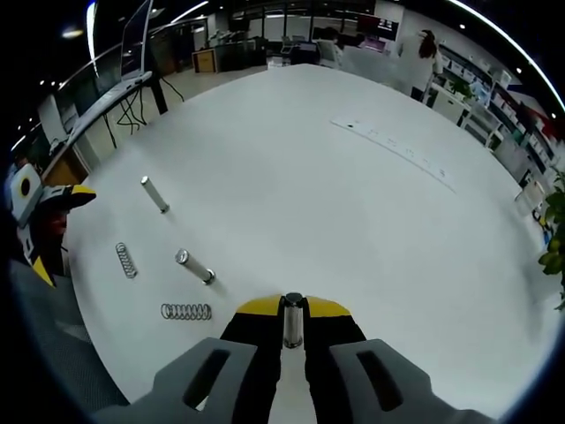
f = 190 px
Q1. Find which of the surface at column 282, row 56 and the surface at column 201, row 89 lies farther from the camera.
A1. The surface at column 282, row 56

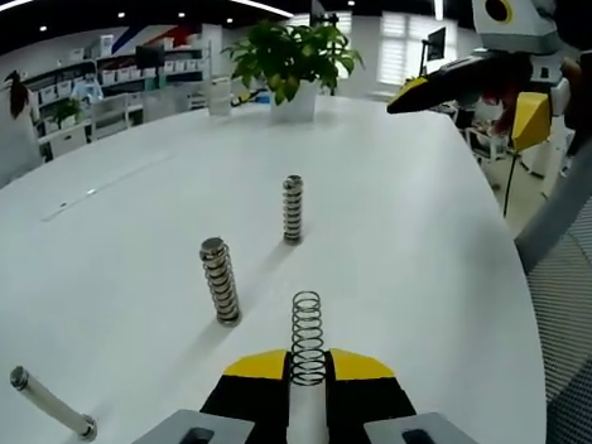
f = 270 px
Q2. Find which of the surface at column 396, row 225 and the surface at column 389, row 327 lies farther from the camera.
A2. The surface at column 396, row 225

